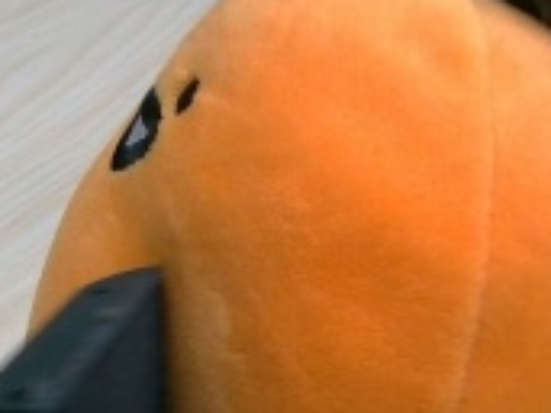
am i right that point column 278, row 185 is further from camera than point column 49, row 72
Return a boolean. false
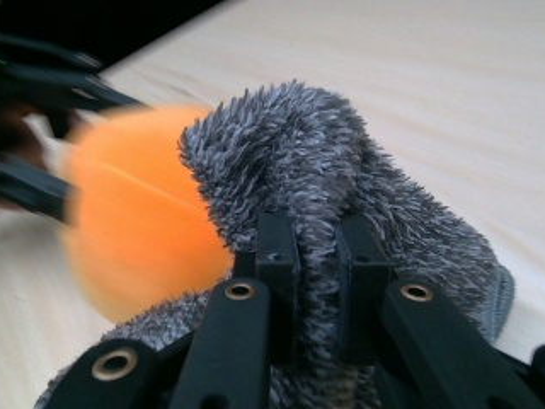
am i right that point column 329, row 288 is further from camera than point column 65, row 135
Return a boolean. false
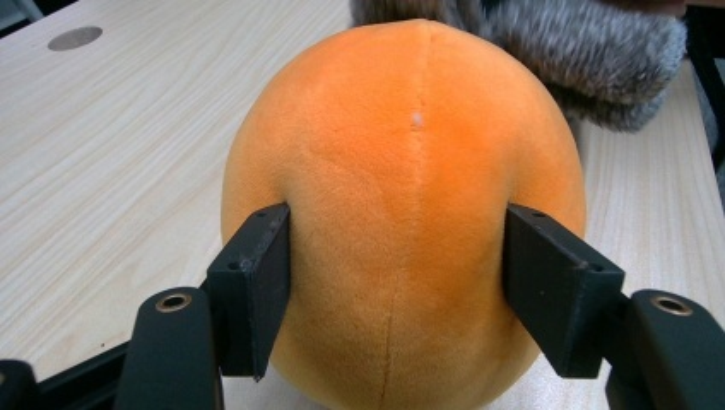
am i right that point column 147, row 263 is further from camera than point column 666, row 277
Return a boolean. true
